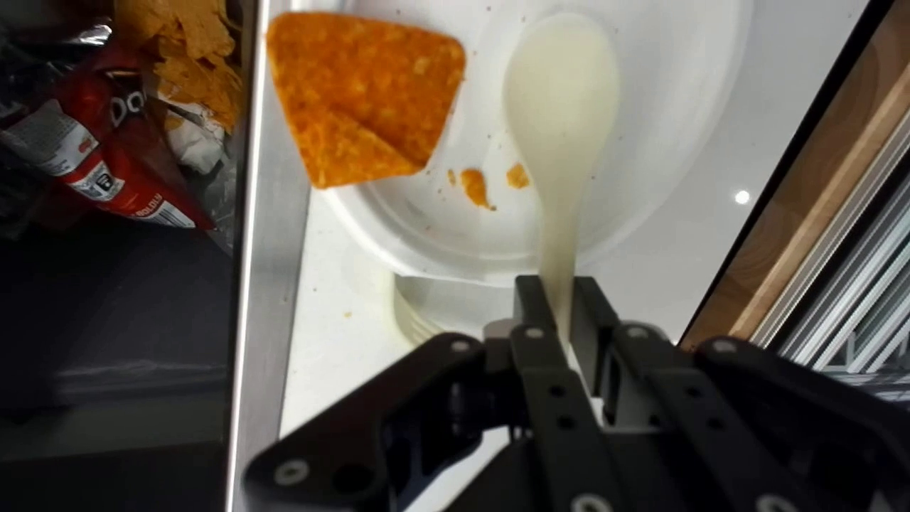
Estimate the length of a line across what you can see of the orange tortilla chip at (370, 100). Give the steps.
Physical size ≈ 4.8 cm
Edge pixels: (280, 100), (453, 100)
Apparent size = 453 - 280 = 173 px
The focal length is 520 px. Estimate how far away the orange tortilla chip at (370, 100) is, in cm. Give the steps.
Distance from the camera = focal length * physical size / apparent size = 520 * 4.8 / 173 = 14.4 cm
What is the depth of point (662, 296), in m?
0.255
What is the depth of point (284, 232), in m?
0.168
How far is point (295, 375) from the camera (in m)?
0.200
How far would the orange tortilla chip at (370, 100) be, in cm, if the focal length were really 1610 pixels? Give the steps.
Distance from the camera = focal length * physical size / apparent size = 1610 * 4.8 / 173 = 44.7 cm
